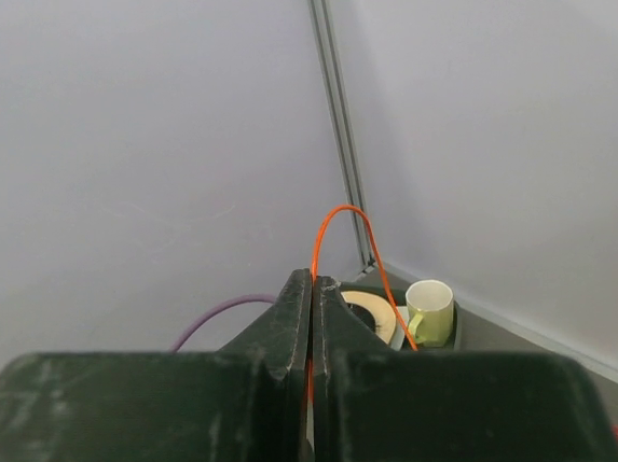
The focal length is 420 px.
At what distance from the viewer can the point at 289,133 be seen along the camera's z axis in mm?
847

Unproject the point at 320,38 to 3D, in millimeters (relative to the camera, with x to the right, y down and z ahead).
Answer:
(23, -373, 815)

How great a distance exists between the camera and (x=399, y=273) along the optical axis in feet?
3.372

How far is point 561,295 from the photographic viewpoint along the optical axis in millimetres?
705

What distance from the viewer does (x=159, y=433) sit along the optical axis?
30 mm

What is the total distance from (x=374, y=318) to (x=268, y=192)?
32.9 cm

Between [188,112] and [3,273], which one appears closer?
[3,273]

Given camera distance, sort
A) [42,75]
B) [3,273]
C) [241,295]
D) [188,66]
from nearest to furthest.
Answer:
[42,75]
[3,273]
[188,66]
[241,295]

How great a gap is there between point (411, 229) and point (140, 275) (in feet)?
1.837

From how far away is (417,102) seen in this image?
2.437ft

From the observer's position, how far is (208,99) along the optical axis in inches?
28.61

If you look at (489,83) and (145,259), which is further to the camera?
(145,259)

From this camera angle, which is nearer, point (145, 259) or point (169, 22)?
point (169, 22)

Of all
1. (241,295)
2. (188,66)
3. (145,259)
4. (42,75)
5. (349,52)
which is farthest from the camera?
(241,295)

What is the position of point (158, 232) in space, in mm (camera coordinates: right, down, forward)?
(-264, 2, 745)

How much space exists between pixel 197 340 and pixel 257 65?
55.0 centimetres

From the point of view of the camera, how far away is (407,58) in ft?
2.337

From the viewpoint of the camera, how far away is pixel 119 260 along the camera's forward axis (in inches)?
28.22

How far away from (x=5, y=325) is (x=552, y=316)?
902 mm

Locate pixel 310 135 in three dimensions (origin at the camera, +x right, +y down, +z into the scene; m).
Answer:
(0.003, -0.199, 0.880)

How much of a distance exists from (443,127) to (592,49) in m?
0.257

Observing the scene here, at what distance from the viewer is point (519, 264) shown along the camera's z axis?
743 millimetres

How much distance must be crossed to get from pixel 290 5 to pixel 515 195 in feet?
1.696
